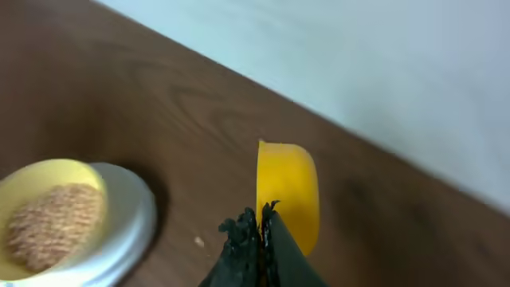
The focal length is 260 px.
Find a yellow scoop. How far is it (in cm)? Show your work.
Location: (285, 167)
Endpoints: (256, 198), (318, 198)
Size in the image = 318 - 256 = 62 px
Physical size ≈ 2.9 cm
Depth = focal length * physical size / size in the image = 260 * 2.9 / 62 = 12.2 cm
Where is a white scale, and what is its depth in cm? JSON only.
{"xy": [100, 272], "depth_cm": 26.8}
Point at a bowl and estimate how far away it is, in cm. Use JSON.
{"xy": [33, 180], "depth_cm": 28.4}
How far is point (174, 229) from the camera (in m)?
0.332
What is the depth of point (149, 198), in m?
0.325
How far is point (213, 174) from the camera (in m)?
0.376
